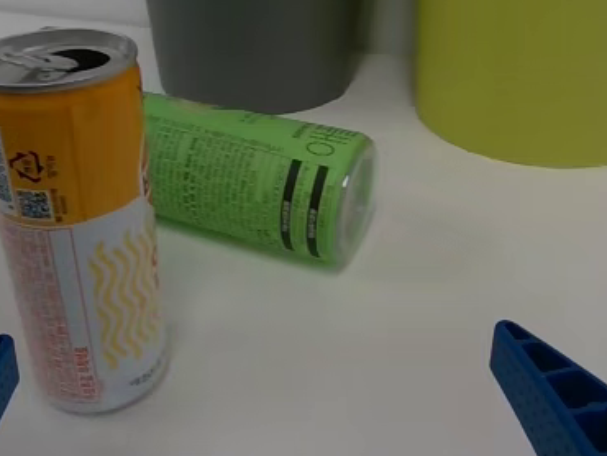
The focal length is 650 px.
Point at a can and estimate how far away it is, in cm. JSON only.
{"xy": [61, 138], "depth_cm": 18.2}
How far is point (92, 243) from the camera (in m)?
0.20
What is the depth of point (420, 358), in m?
0.27
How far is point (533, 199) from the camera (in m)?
0.37
